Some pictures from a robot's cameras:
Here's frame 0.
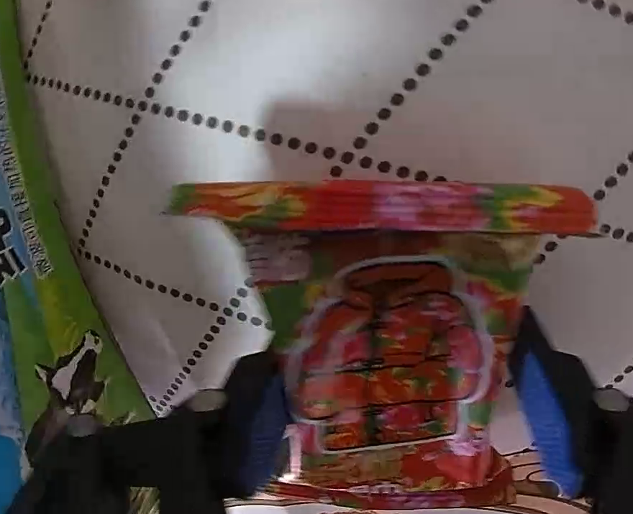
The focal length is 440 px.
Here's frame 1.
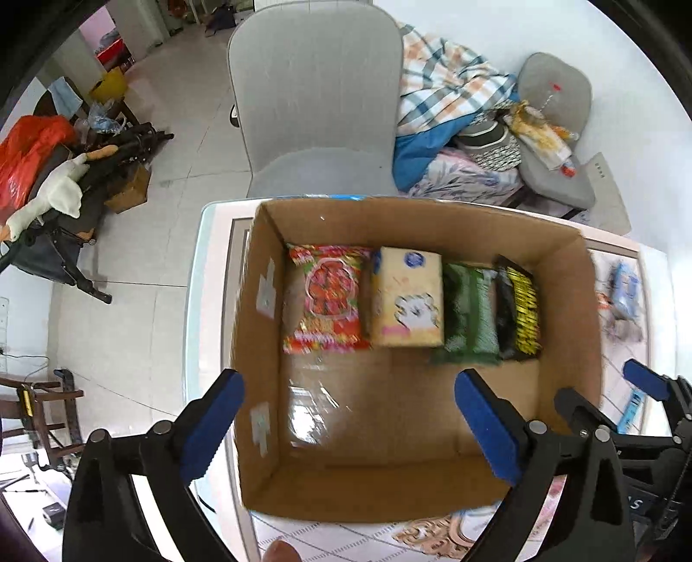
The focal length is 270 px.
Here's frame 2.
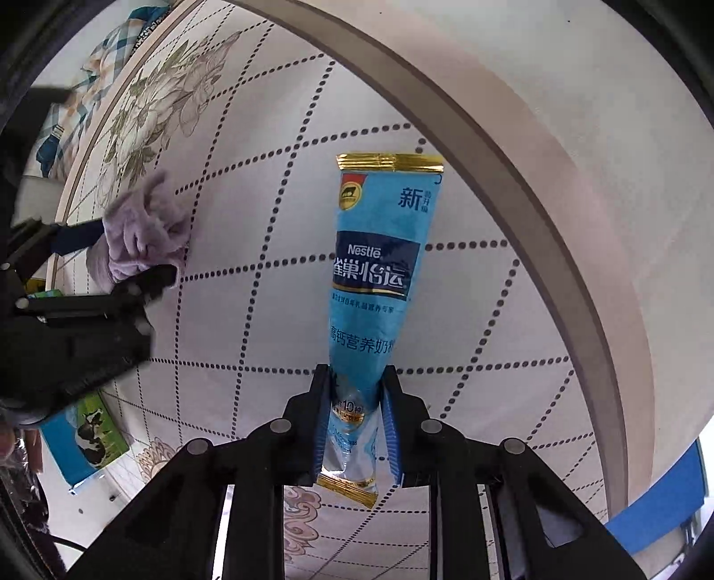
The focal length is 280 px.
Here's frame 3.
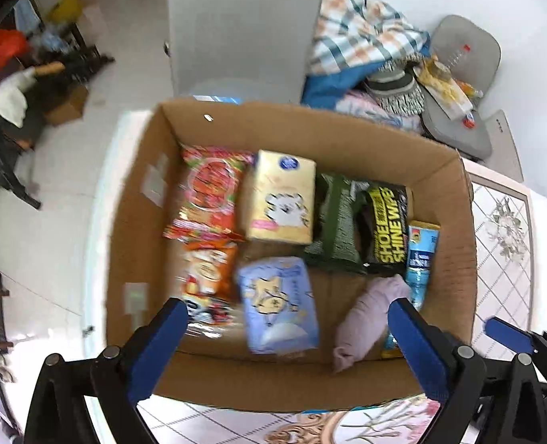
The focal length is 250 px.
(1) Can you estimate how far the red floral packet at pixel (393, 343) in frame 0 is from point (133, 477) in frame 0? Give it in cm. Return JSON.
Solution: {"answer_cm": 6}
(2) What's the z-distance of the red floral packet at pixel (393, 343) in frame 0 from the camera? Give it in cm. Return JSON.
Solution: {"answer_cm": 9}
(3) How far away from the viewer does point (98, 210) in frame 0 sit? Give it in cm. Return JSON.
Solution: {"answer_cm": 11}
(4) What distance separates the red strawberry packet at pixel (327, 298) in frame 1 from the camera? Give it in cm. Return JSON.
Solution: {"answer_cm": 24}
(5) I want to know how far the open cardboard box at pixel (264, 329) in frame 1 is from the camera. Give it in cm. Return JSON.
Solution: {"answer_cm": 22}
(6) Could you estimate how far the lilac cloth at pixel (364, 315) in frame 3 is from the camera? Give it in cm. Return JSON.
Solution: {"answer_cm": 21}
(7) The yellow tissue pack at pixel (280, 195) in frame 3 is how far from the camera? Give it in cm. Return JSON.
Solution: {"answer_cm": 23}
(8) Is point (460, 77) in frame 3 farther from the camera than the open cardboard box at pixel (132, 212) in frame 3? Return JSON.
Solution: {"answer": true}
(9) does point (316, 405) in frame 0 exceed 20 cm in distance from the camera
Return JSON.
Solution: {"answer": false}
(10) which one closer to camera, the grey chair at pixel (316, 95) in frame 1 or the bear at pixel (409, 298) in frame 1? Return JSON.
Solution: {"answer": "bear"}
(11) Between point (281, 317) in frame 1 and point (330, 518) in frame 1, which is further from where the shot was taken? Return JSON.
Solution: {"answer": "point (281, 317) in frame 1"}
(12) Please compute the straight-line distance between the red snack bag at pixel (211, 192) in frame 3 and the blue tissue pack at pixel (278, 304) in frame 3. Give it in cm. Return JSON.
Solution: {"answer_cm": 13}
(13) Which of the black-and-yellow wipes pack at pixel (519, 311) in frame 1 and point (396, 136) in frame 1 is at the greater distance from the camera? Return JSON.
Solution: {"answer": "point (396, 136) in frame 1"}
